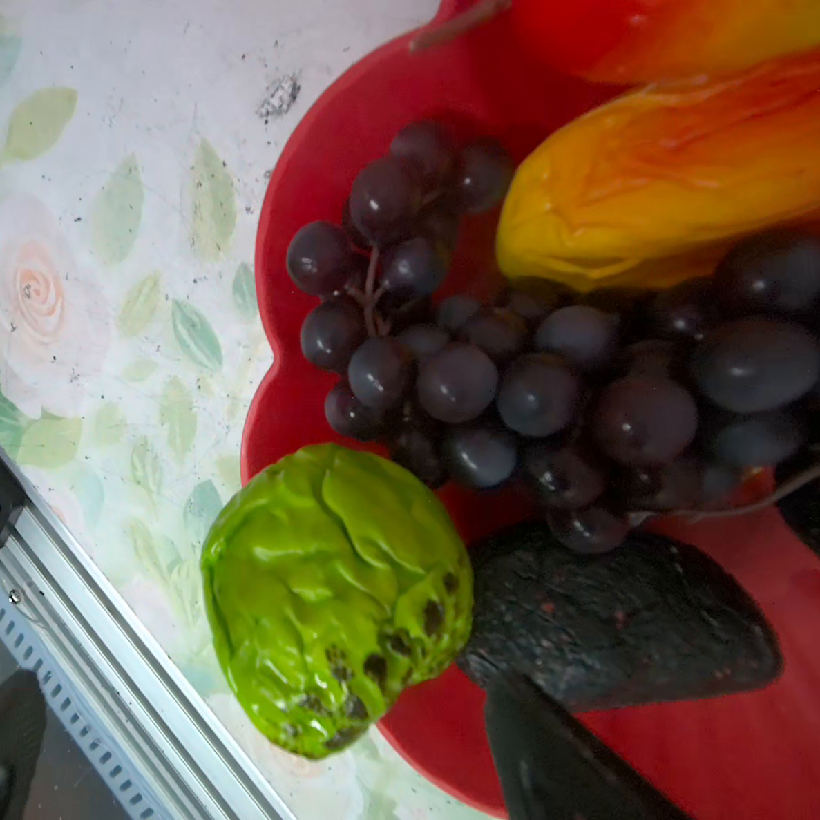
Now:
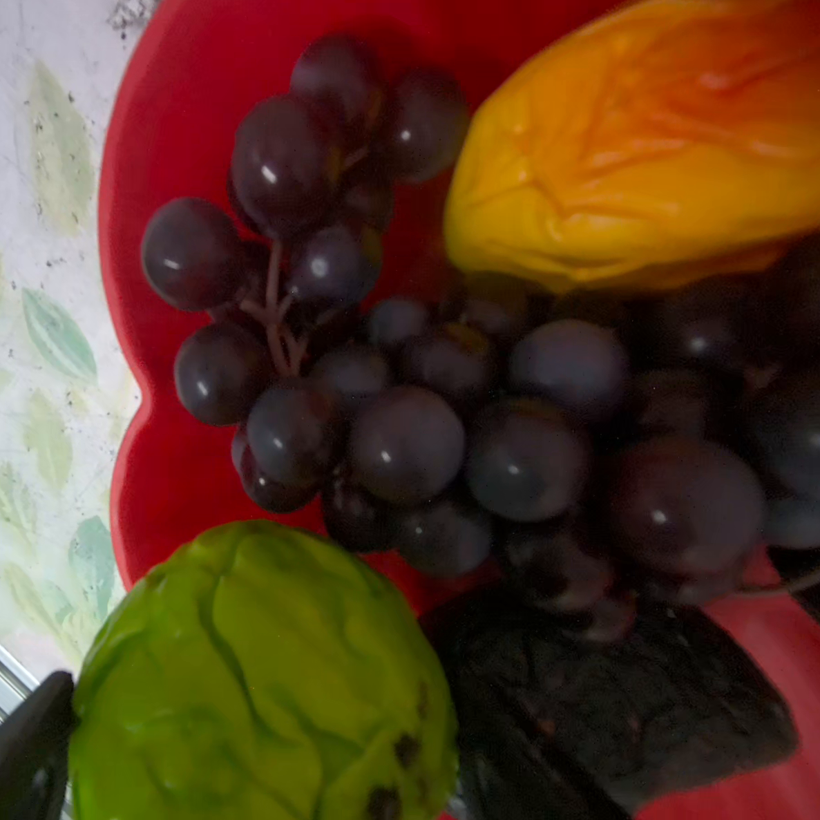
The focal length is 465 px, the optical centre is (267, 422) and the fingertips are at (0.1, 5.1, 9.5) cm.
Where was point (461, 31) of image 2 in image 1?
[508, 116]
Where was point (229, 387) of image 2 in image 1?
[338, 341]
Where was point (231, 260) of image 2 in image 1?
[344, 260]
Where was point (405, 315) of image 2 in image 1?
[463, 304]
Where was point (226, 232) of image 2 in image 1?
[343, 242]
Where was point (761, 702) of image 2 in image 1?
[742, 620]
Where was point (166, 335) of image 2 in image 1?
[292, 316]
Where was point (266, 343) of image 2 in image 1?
[363, 318]
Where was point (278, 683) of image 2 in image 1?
[369, 534]
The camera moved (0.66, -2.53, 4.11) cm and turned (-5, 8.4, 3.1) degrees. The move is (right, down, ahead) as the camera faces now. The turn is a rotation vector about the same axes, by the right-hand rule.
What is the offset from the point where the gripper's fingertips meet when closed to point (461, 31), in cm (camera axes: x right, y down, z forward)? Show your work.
In image 1: (508, 116)
Lens distortion: small
Without the rotation = (508, 116) rotated by (5, -8.4, -3.1) degrees = (422, 65)
Parallax in x = 422 - 461 = -39 px
Pixels from centre = 422 - 267 = 155 px
Depth = (focal length · move right - pixels from centre · move ahead) / parallax = (465 · 0.66 - 155 · 4.11) / (-39) = (306.9 - 637.05) / (-39) = -330.15 / (-39) = 8.5 cm
Right of the camera ≈ 3.5 cm
Down from the camera ≈ -6.7 cm
From the fingertips = (right, down, depth) - fingertips = (3.5, -6.7, 8.5) - (0.1, 5.1, 9.5) = (3.4, -11.8, -1.0) cm
If I closed now, would that point be between the fingertips? no
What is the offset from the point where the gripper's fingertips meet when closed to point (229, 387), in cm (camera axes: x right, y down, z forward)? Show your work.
In image 1: (338, 341)
Lens distortion: small
Without the rotation = (338, 341) rotated by (5, -8.4, -3.1) degrees = (264, 298)
Parallax in y = 298 - 387 = -89 px
Pixels from centre = 298 - 422 = -124 px
Depth = (focal length · move down - pixels from centre · move ahead) / parallax = (465 · (-2.53) - (-124) · 4.11) / (-89) = (-1176.45 - (-509.64)) / (-89) = -666.81 / (-89) = 7.5 cm
Right of the camera = (x - centre x) · depth / focal length = (229 - 267) · 7.5 / 465 = -0.6 cm
Down from the camera = (y - centre y) · depth / focal length = (387 - 422) · 7.5 / 465 = -0.6 cm
From the fingertips = (right, down, depth) - fingertips = (-0.6, -0.6, 7.5) - (0.1, 5.1, 9.5) = (-0.7, -5.7, -2.0) cm
If I closed now, would that point be between the fingertips? no
